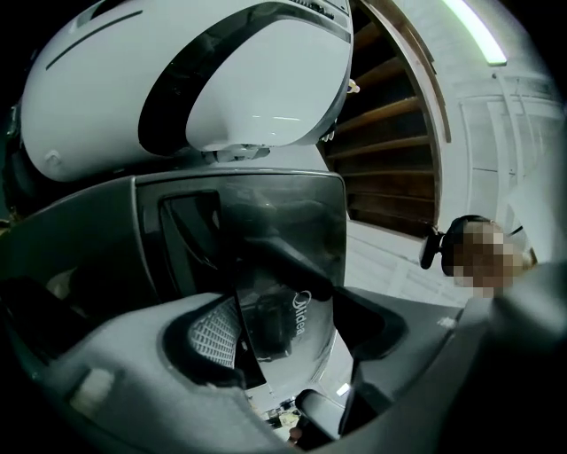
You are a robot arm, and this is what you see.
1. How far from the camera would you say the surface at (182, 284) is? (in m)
~0.074 metres
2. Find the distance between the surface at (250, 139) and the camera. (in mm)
~316 millimetres
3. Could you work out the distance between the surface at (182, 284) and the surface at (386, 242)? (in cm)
~186.2 centimetres
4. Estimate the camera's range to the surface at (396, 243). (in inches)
~50.2 inches
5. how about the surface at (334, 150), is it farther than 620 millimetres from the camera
yes
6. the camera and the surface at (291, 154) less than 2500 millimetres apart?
yes
